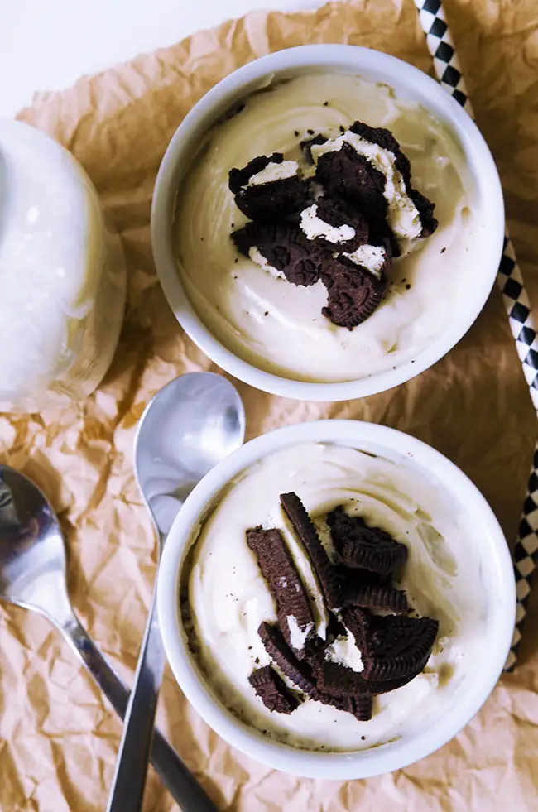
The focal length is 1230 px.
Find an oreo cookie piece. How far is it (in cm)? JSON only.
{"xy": [283, 587], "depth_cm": 28.8}
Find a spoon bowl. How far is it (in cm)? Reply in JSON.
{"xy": [184, 440], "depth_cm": 35.4}
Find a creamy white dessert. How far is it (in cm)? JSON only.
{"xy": [252, 602], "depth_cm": 29.6}
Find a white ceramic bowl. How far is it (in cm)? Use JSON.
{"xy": [487, 564], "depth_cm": 30.5}
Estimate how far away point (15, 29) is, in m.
0.361
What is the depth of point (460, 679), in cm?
30.5
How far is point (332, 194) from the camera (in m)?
0.299
